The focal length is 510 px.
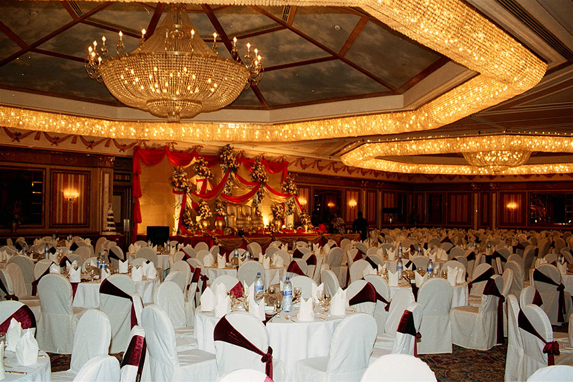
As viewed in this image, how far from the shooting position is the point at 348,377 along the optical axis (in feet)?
12.1

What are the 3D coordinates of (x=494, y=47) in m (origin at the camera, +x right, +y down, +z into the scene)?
(2.08, -1.43, 5.14)

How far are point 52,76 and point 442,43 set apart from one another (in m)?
7.21

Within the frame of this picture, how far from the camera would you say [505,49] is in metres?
5.30

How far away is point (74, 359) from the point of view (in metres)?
3.59

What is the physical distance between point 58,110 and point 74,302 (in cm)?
541

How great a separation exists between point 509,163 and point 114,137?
9.59 meters

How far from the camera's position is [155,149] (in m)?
14.1

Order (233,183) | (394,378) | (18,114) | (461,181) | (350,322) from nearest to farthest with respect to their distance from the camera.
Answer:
1. (394,378)
2. (350,322)
3. (18,114)
4. (233,183)
5. (461,181)

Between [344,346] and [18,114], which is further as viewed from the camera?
[18,114]

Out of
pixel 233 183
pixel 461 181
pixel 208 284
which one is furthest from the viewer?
pixel 461 181

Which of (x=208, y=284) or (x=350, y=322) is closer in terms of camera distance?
(x=350, y=322)

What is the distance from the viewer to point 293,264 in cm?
800

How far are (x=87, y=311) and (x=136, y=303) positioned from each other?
0.94m

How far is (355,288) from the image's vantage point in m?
5.35

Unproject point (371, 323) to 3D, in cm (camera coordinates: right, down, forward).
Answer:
(61, 95, 369)

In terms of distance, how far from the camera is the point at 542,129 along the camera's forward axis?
1102 centimetres

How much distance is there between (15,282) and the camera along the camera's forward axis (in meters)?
6.70

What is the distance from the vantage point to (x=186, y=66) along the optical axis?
5.71 metres

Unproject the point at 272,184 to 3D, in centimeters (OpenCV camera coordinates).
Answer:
(-47, -20, 1714)

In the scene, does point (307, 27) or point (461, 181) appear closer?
point (307, 27)

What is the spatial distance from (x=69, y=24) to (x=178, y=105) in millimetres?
2296

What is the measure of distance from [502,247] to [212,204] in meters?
8.09
